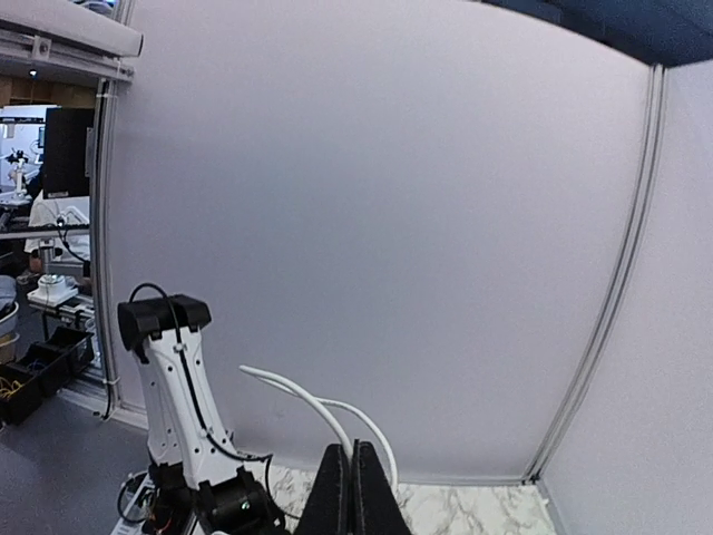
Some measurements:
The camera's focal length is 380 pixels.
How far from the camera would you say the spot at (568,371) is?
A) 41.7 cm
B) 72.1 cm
B) 72.1 cm
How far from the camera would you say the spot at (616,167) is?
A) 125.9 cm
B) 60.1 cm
B) 60.1 cm
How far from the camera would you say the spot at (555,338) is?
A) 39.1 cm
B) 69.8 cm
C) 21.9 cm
B) 69.8 cm
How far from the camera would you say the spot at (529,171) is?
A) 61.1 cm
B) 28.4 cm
A) 61.1 cm
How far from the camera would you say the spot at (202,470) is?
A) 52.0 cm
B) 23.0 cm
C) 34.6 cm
C) 34.6 cm
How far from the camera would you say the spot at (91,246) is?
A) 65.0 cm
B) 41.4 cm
A) 65.0 cm
